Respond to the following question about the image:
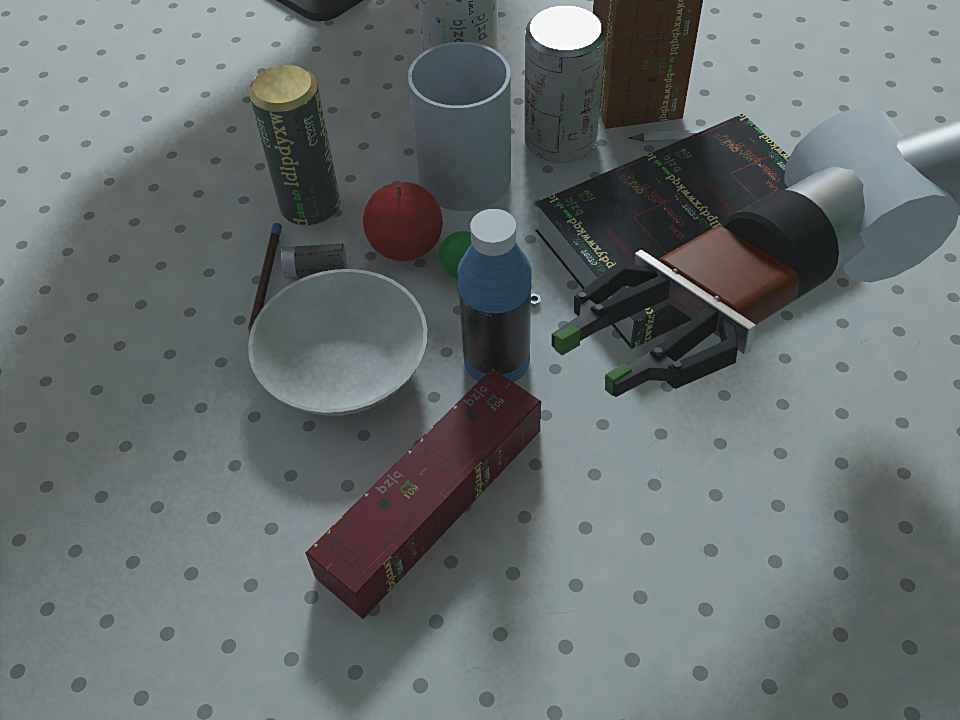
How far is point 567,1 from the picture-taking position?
1048 mm

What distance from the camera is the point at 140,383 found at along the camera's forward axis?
30.73 inches

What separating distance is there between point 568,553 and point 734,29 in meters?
0.598

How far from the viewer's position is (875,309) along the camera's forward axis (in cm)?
80.2

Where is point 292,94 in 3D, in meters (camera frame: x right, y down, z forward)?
(-0.143, -0.202, 0.769)

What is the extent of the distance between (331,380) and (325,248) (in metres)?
0.118

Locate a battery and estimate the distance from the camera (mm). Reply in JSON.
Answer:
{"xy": [312, 259], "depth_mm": 819}

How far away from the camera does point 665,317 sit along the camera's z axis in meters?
0.776

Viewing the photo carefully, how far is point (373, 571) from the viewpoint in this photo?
0.639 m

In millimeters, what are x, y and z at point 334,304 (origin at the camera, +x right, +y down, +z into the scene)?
(-115, -44, 801)

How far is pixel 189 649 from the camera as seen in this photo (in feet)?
2.153

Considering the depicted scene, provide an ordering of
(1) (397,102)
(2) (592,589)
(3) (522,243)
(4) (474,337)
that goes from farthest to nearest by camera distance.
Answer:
(1) (397,102) → (3) (522,243) → (4) (474,337) → (2) (592,589)

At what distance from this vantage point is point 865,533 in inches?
27.15

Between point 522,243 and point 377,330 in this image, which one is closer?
point 377,330

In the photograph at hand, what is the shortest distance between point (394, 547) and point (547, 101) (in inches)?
16.12

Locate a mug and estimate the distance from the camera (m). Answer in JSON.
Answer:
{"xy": [463, 134], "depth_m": 0.807}

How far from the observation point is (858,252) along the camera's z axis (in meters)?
0.651

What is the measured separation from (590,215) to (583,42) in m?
0.138

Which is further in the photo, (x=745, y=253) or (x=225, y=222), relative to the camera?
(x=225, y=222)
